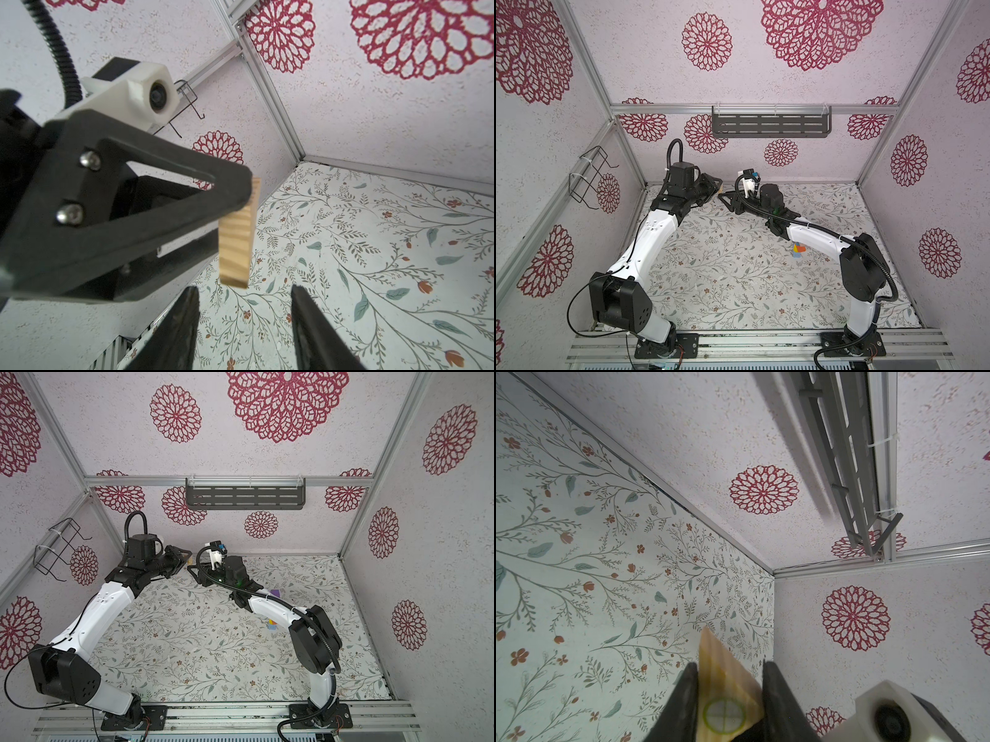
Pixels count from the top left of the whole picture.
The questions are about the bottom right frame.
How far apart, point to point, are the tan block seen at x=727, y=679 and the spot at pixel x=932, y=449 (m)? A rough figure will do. ~0.50 m.
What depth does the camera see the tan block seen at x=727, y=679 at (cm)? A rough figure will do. ~8 cm.
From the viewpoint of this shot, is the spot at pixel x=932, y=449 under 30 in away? Yes.
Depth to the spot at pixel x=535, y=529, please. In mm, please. ~269 mm.
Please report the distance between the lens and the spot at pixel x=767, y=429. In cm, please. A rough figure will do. ~38 cm.
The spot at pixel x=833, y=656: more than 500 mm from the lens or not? Yes.
